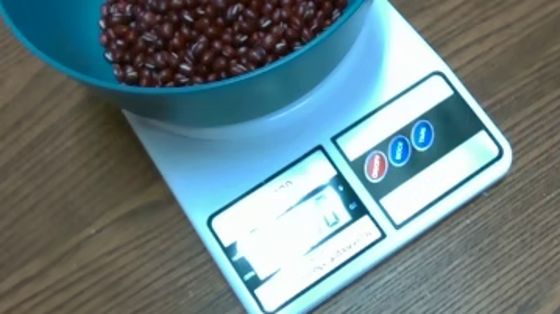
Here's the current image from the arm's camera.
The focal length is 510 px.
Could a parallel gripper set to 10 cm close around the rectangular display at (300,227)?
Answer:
yep
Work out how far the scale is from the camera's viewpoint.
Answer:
24.8 cm
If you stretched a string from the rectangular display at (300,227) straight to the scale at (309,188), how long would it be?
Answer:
2.0 cm
